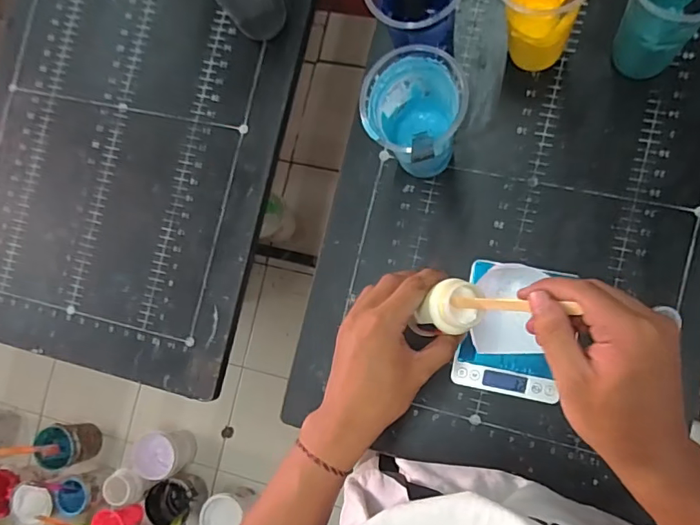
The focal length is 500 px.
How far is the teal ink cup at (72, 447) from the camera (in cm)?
144.4
